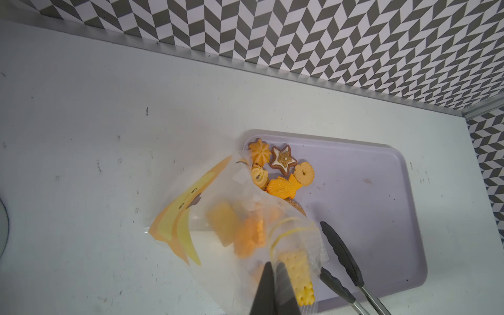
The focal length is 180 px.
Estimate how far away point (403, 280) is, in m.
0.352
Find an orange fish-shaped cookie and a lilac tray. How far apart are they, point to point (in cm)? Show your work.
Orange fish-shaped cookie: at (282, 188), depth ≈ 29.5 cm
Lilac tray: at (357, 196), depth ≈ 36.5 cm
Gap in the image plane ≈ 16.3 cm
Depth gap = 36.5 − 29.5 = 7.0 cm
Straight-line distance = √(gap in the image plane² + depth gap²) = √(16.3² + 7.0²) = 17.7 cm
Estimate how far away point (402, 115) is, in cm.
48.5
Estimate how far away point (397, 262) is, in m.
0.357
